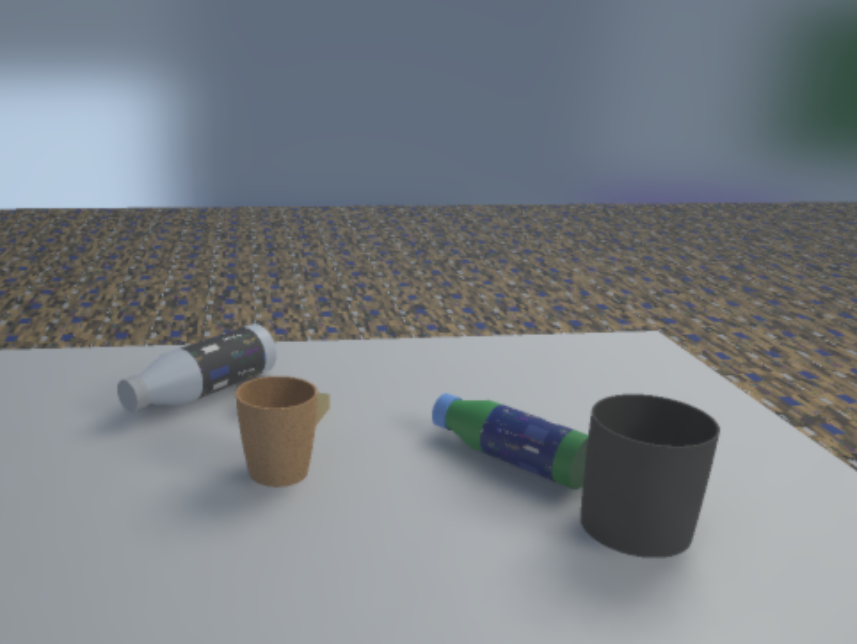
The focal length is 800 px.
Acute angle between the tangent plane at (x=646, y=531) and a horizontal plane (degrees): 87 degrees
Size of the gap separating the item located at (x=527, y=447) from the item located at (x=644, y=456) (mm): 15 millimetres
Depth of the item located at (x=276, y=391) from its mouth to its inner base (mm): 66 millimetres
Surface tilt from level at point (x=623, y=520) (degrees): 87 degrees
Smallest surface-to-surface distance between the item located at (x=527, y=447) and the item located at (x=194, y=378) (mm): 195 millimetres
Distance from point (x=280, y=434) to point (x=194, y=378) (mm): 172 millimetres
